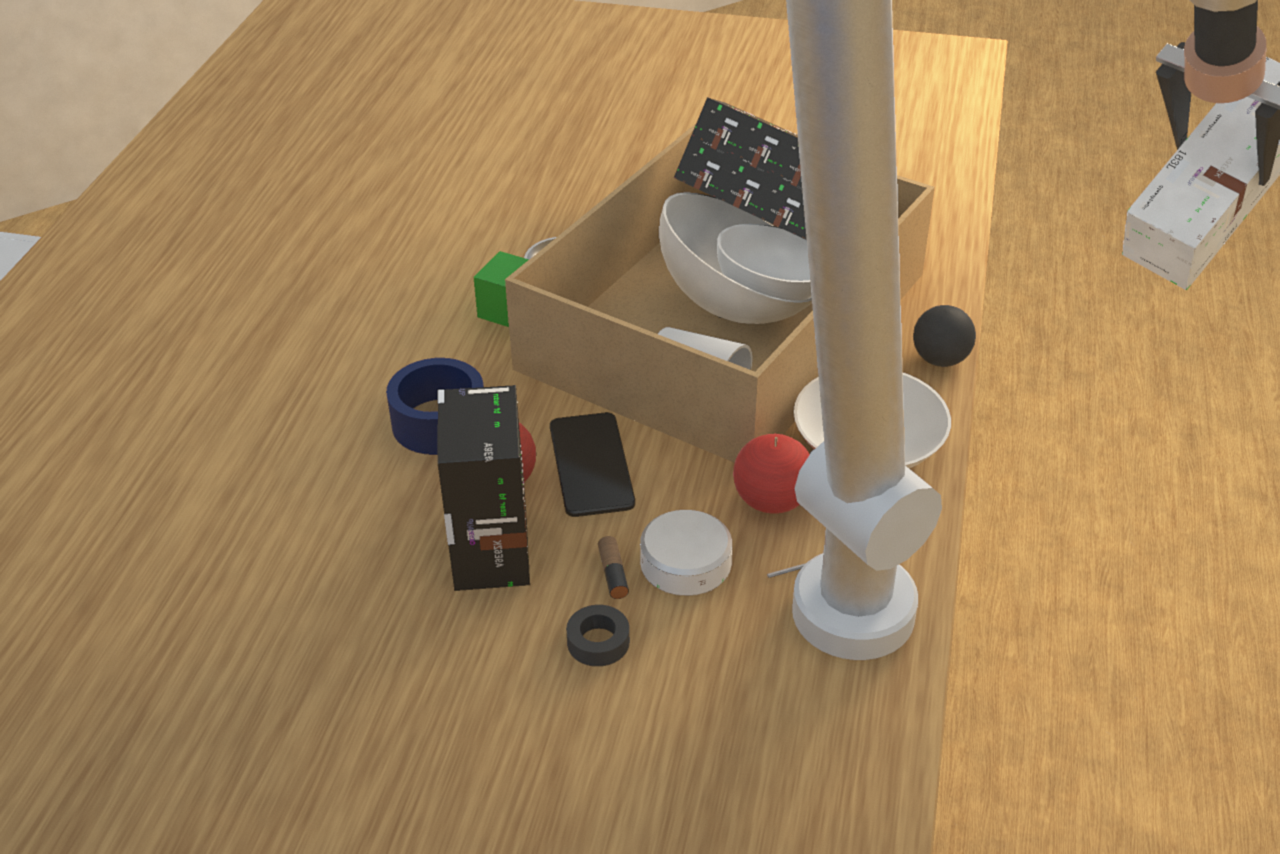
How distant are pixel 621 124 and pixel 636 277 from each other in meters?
0.361

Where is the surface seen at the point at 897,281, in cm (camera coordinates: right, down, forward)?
(18.4, -10.4, 106.9)

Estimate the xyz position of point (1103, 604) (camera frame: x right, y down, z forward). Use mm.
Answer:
(789, 302, 2553)

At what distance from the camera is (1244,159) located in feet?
4.162

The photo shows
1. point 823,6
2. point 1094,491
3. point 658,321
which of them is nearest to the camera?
point 823,6

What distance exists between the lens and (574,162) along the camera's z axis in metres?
1.955

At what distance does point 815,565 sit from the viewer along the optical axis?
1.358m

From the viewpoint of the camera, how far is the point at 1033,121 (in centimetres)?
378.1

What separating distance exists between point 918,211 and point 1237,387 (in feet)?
5.241

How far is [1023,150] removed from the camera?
144.70 inches

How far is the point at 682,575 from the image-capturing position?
1356 millimetres

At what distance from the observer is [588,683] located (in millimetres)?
1303

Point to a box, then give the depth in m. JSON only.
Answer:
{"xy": [746, 165], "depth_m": 1.649}

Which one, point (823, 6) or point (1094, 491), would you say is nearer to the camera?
point (823, 6)

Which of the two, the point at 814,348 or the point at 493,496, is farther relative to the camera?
the point at 814,348

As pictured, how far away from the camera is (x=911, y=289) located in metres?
1.736

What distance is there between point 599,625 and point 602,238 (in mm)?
515

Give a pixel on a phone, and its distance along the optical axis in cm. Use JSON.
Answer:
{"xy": [591, 465], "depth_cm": 150.2}

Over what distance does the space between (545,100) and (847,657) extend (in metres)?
1.054
